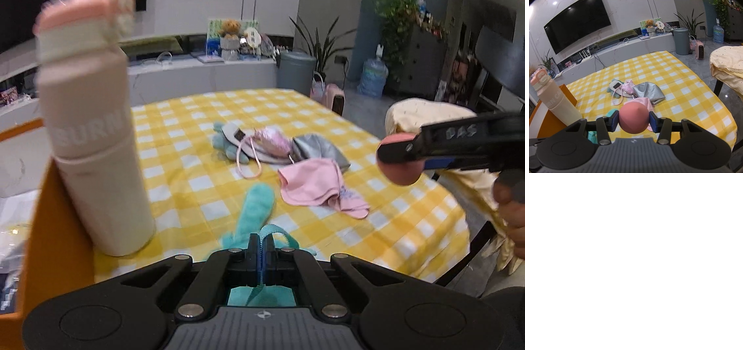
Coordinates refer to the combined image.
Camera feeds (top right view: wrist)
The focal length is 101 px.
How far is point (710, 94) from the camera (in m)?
0.251
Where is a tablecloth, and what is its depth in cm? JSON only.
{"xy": [683, 85], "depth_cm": 31.7}
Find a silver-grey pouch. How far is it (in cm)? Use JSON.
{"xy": [648, 93], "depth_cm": 30.0}
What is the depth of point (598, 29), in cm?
126.9
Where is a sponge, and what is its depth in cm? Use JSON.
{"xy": [634, 117], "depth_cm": 11.5}
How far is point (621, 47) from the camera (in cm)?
137.0
